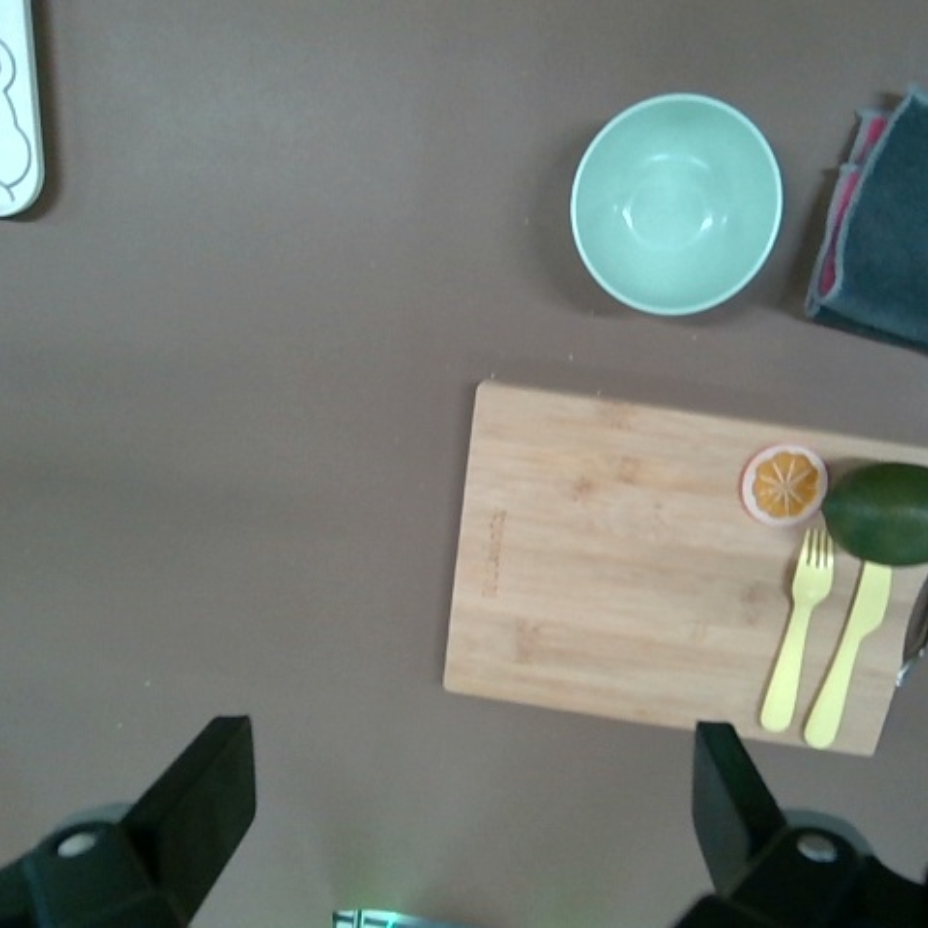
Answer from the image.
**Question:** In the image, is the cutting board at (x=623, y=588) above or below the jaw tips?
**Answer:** above

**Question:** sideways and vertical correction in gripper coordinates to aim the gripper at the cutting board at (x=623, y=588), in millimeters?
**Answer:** 81 millimeters right and 70 millimeters down

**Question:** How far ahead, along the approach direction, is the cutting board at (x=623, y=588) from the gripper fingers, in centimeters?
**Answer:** 37 centimeters

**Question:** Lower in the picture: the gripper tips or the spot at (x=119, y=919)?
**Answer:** the spot at (x=119, y=919)

